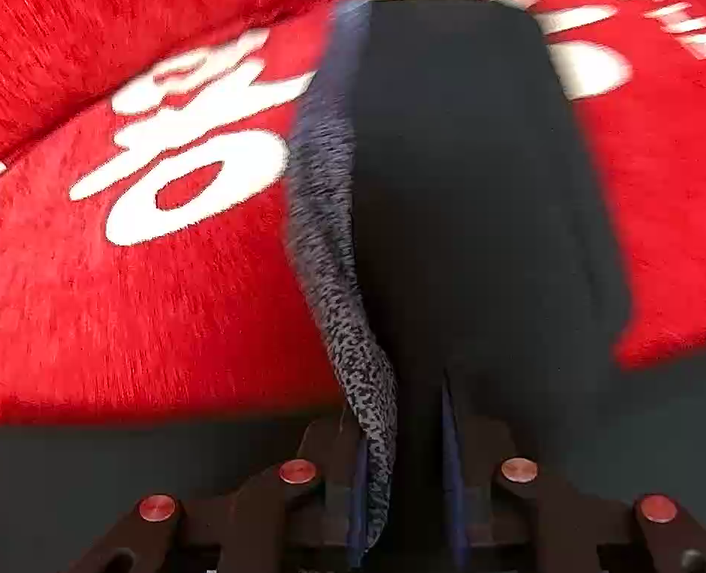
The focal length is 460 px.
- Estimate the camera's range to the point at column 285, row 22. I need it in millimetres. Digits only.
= 296
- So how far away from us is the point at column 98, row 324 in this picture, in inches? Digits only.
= 8.3
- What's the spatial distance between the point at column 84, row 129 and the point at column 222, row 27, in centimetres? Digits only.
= 13.5
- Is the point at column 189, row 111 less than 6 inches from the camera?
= No.
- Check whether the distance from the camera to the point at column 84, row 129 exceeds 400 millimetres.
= No.
